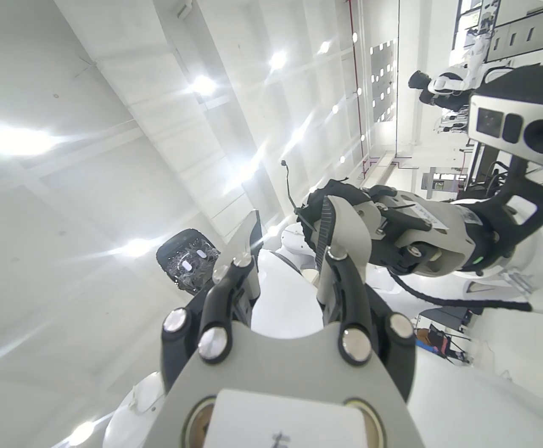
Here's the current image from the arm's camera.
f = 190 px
[request] which is deeper the surface at (372, 86) or the surface at (462, 82)
A) the surface at (462, 82)
B) the surface at (372, 86)
[reply] B
[request] How much is the distance from the surface at (311, 168) to the surface at (68, 323)?
A) 2.13 meters
B) 1.28 meters
C) 5.95 meters
D) 3.56 meters
[reply] C
[request] Which is the more distant of the surface at (86, 127) and the surface at (367, 43)?
A) the surface at (86, 127)
B) the surface at (367, 43)
[reply] B
[request] Tell me the distance from the viewpoint to the surface at (68, 323).
A) 2.09 meters
B) 2.93 meters
C) 1.49 meters
[reply] B
